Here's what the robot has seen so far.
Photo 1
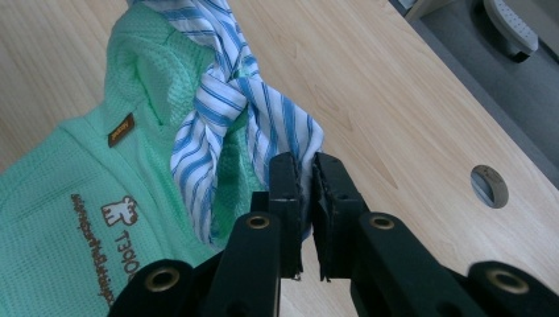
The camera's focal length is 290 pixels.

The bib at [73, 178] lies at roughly 0.205 meters from the camera.
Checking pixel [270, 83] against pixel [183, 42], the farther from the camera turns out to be pixel [270, 83].
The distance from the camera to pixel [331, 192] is 0.074 meters.
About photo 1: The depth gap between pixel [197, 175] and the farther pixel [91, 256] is 0.093 meters.
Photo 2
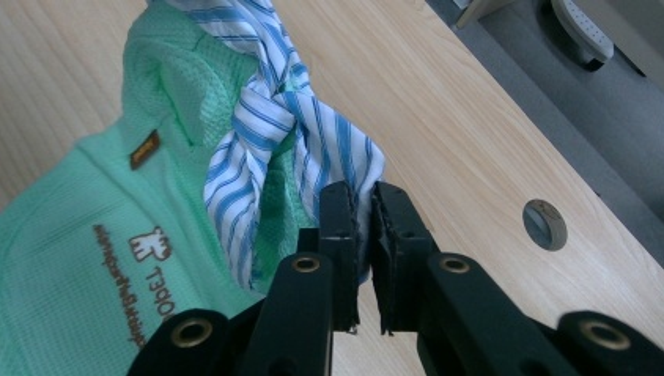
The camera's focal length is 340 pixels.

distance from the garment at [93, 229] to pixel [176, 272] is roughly 0.057 meters
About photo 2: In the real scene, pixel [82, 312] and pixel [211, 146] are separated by 0.136 meters, point to point.
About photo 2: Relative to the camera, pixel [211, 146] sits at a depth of 0.133 meters.
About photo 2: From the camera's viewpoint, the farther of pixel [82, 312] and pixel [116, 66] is pixel [116, 66].
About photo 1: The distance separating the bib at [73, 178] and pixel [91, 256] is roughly 0.059 meters.
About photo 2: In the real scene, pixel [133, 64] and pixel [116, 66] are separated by 0.143 meters, point to point.
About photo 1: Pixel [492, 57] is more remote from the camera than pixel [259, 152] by 1.187 meters.
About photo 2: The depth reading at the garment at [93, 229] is 0.205 meters.
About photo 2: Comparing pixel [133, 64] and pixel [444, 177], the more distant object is pixel [444, 177].
